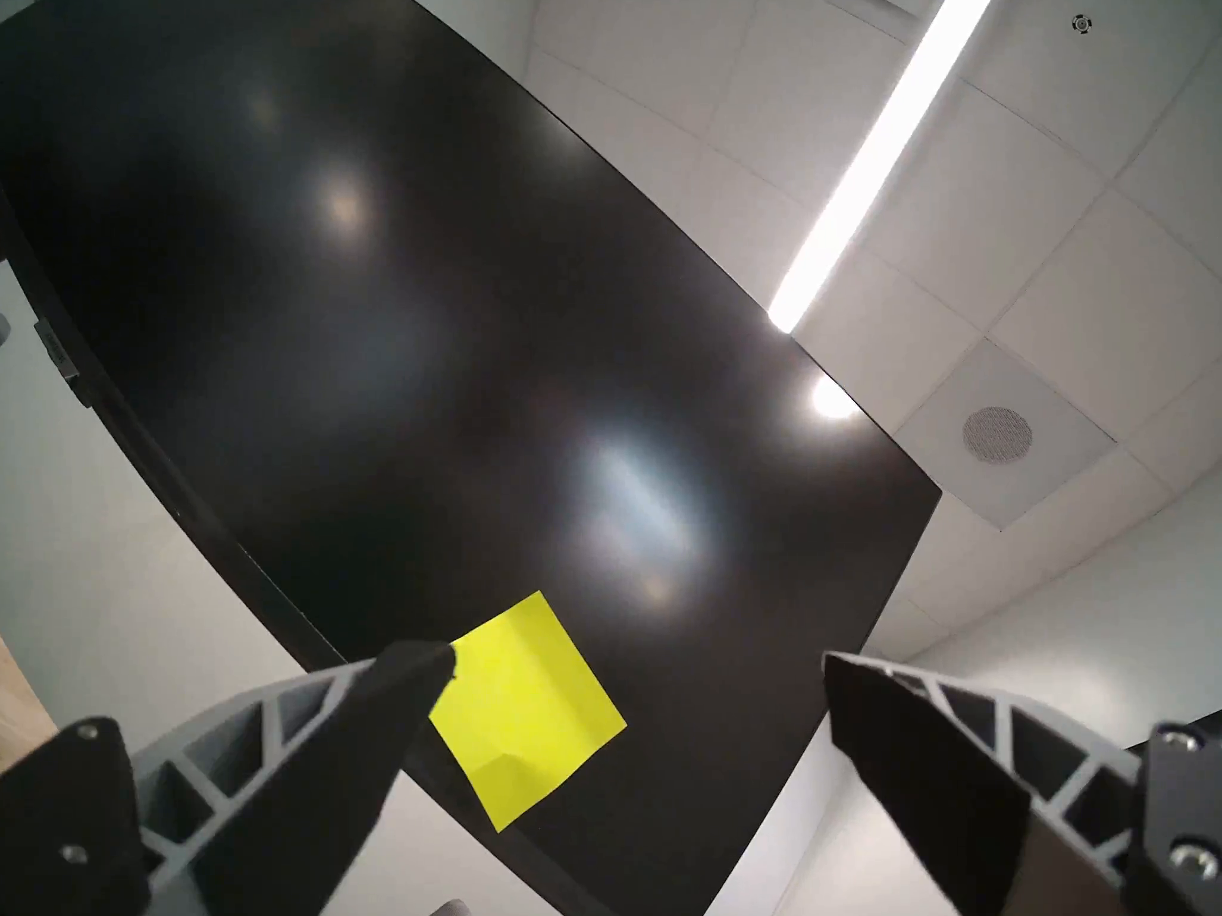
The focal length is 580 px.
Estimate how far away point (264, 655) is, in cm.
222.1
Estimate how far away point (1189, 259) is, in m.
1.354
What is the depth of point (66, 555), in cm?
204.4
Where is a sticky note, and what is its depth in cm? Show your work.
Position in the image: (524, 712)
Endpoints: (468, 633), (564, 780)
Apparent size = sqrt((564 - 468)^2 + (780 - 633)^2) = 176 px
True size: about 7.6 cm
Distance = focal length * true size / apparent size = 580 * 7.6 / 176 = 25.0 cm
